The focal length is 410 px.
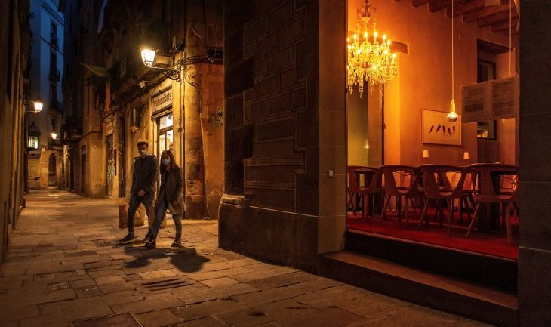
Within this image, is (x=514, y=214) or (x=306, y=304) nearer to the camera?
(x=306, y=304)

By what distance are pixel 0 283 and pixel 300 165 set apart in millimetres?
4091

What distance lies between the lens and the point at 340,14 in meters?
5.66

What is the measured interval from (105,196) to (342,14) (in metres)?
20.3

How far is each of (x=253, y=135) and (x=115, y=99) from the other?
14.6 m

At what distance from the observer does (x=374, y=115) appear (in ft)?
35.1

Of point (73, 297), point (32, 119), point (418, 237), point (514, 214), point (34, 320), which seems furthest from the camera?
point (32, 119)

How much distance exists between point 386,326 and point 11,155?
25.1 ft

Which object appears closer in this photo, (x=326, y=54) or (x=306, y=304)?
(x=306, y=304)

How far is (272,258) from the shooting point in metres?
6.16

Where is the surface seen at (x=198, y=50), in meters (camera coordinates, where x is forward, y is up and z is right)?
(11.96, 3.29, -2.27)

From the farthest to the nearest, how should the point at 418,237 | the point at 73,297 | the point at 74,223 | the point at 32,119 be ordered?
the point at 32,119 → the point at 74,223 → the point at 418,237 → the point at 73,297

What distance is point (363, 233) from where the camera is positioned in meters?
5.47

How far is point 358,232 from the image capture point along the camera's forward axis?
5.52 m

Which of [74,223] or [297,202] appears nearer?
[297,202]

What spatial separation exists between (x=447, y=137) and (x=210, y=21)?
25.1ft

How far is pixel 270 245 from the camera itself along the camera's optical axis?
6.22m

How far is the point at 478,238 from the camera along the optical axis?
5254 millimetres

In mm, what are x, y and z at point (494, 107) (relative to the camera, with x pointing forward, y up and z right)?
(6691, 915, 3592)

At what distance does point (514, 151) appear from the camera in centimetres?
1255

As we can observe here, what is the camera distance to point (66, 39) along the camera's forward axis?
3244cm

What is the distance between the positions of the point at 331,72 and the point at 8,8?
482cm

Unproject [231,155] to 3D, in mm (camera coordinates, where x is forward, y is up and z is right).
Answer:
(7484, 138, -809)
